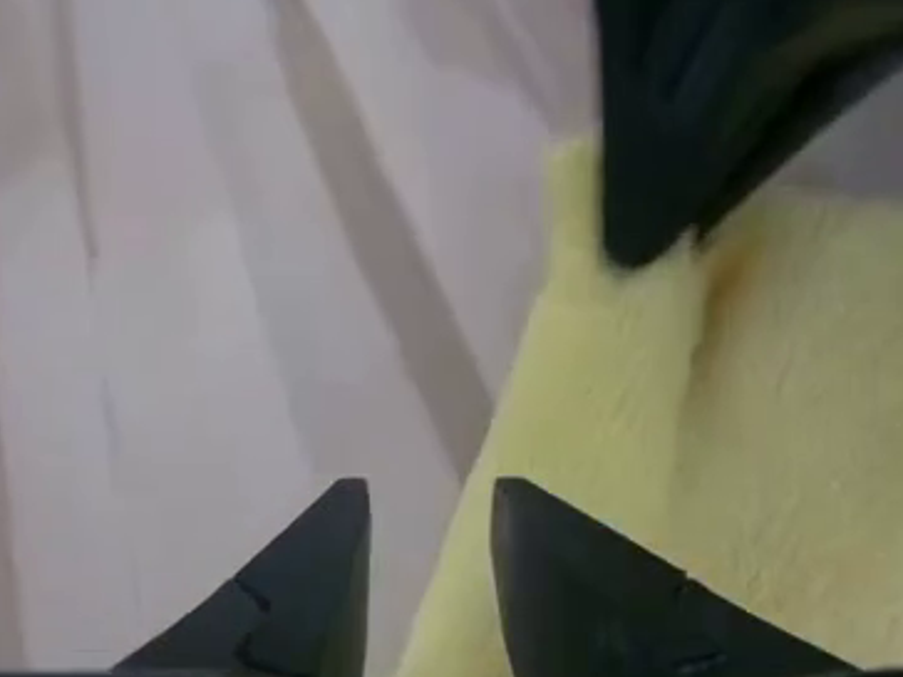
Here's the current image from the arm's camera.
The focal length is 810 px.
**Question:** teleop check: sideways distance from claw to the yellow towel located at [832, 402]?
**Answer:** 8.7cm to the right

**Question:** How much farther forward along the gripper's pointing direction is the yellow towel than the fingertips?
**Answer:** 5.4cm

